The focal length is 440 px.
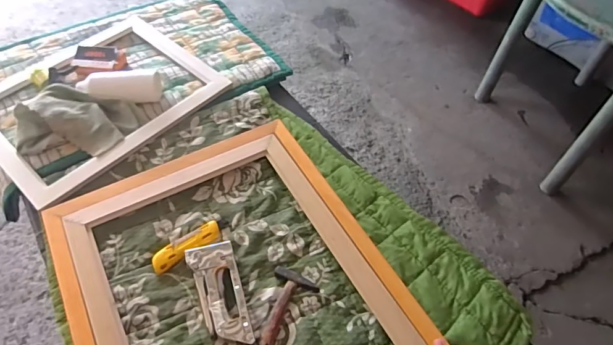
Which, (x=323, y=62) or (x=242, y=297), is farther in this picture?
(x=323, y=62)

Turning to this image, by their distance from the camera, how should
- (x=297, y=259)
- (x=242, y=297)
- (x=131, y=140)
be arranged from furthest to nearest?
(x=131, y=140)
(x=297, y=259)
(x=242, y=297)

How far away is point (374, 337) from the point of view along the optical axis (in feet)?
2.27

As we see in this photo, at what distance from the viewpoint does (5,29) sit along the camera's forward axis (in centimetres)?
231.5

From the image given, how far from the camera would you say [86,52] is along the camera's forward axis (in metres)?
0.98

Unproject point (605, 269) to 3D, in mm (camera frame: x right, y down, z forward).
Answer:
(1100, 357, 1714)

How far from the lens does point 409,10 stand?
274.8 cm

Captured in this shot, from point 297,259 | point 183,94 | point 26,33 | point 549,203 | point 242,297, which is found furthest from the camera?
point 26,33

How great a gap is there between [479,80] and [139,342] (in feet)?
6.85

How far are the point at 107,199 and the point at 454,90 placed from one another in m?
1.90

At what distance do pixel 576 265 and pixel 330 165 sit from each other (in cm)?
131.0

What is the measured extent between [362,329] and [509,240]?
50.28 inches

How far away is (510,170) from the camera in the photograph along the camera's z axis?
1.99m

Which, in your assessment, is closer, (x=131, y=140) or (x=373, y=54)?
(x=131, y=140)

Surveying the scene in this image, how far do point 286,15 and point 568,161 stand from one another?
168.6 centimetres

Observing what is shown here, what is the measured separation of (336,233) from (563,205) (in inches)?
59.27

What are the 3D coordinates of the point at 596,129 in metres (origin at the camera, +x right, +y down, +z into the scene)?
(1.078, -0.160, 1.715)

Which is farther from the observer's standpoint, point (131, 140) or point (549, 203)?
point (549, 203)

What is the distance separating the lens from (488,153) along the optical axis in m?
2.02

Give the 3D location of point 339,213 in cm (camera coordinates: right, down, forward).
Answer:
(5.9, 7.5, 80.0)

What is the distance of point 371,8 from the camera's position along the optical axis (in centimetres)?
272.5

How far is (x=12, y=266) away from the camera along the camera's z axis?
1.52 m

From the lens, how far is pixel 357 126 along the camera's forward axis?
6.879ft
